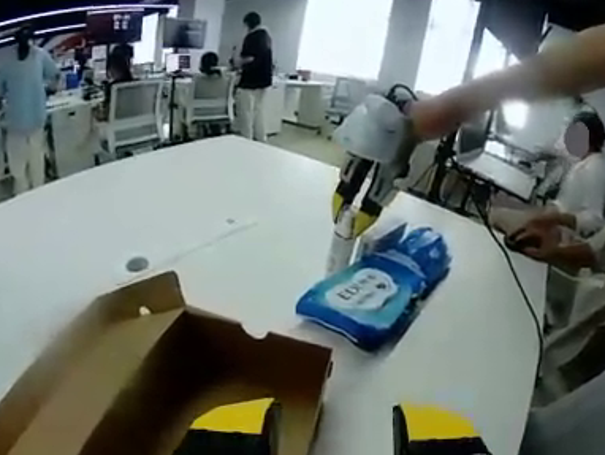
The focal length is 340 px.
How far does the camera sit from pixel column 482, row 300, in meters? 0.503
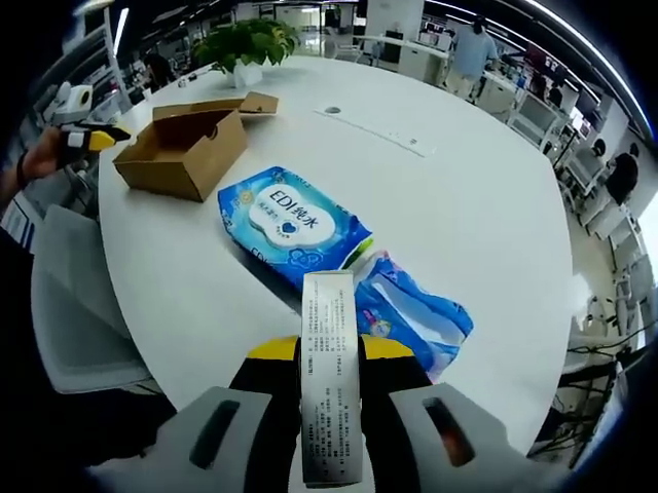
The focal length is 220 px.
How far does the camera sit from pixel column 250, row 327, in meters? 0.217
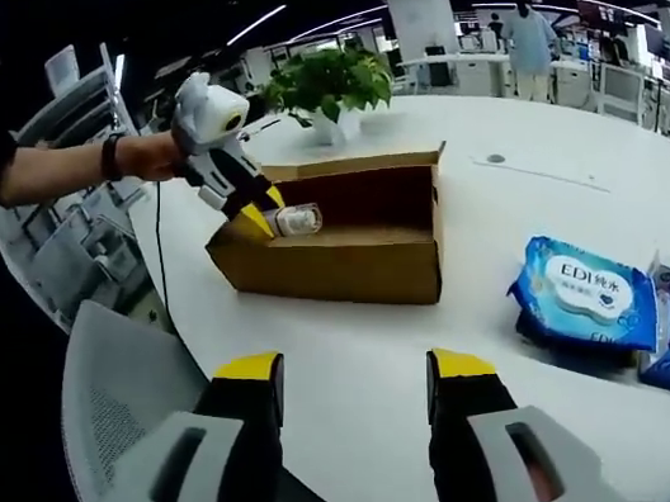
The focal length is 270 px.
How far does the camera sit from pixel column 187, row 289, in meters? 0.439
